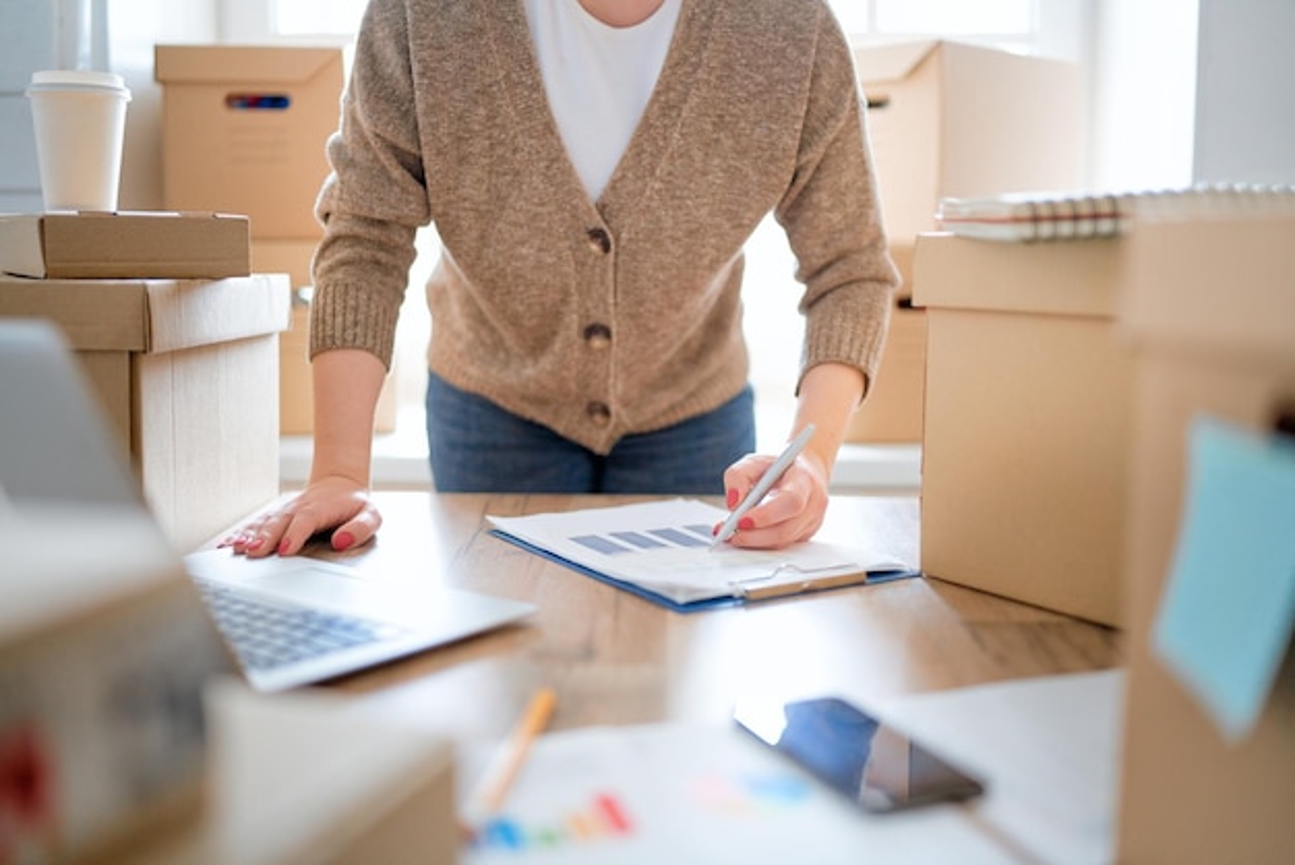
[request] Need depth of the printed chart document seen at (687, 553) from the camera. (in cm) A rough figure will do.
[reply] 162 centimeters
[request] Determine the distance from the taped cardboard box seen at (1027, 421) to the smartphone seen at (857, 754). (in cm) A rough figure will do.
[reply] 43 centimeters
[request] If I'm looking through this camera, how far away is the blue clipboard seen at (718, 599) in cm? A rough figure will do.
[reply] 149 centimeters
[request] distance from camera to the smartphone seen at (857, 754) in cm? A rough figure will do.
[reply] 117 centimeters
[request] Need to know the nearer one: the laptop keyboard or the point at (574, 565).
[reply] the laptop keyboard
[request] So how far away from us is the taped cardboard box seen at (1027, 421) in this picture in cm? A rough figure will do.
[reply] 151 centimeters
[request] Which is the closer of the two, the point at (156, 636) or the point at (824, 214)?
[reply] the point at (156, 636)
